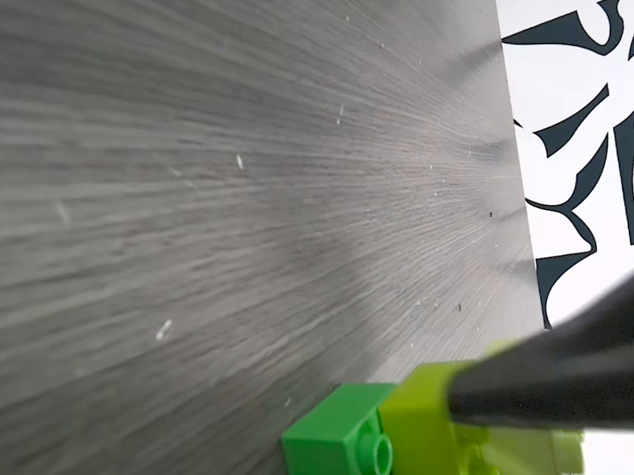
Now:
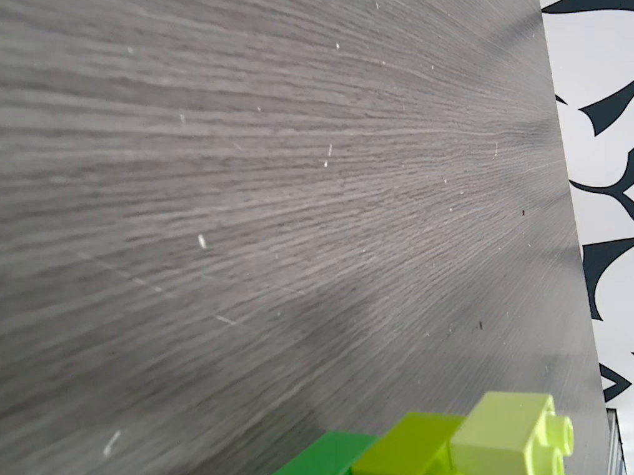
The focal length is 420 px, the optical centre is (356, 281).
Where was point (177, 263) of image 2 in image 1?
[219, 175]
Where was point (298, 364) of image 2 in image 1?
[317, 300]
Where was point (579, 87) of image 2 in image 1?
[533, 112]
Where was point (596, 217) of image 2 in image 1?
[548, 234]
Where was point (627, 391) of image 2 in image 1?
hidden
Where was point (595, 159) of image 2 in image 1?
[547, 179]
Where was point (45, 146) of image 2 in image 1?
[114, 33]
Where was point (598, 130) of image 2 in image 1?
[550, 152]
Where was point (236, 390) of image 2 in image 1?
[266, 309]
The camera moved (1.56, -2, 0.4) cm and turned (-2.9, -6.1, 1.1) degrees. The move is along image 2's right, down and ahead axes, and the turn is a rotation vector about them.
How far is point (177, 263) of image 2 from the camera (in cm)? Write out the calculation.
Same point in image 1: (219, 175)
Lens distortion: small, but non-square pixels can throw off triangulation
Estimated depth ≈ 7.9 cm
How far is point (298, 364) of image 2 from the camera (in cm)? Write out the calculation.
Same point in image 1: (317, 300)
Lens distortion: small
Corrected for the turn = (317, 300) rotated by (2.9, 6.1, -1.1) degrees = (362, 279)
Parallax in y = 279 − 364 = -85 px
Pixels from centre = 279 − 281 = -2 px
Depth = (focal length × move down − pixels from centre × move ahead) ÷ parallax = (420 × (-2) − (-2) × 0.4) ÷ (-85) = (-840 − (-0.8)) ÷ (-85) = -839.2 ÷ (-85) = 9.9 cm
